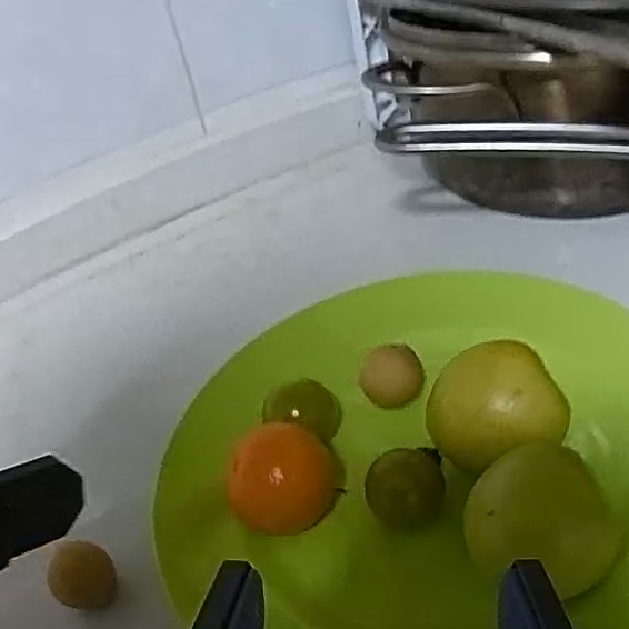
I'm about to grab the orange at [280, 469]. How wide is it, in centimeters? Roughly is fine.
That'd be about 4 centimeters.
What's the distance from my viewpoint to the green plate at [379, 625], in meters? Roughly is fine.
I'd estimate 0.22 meters.
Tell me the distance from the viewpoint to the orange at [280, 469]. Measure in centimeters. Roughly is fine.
Roughly 23 centimeters from the viewpoint.
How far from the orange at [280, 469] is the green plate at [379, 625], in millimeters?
The distance is about 62 millimeters.
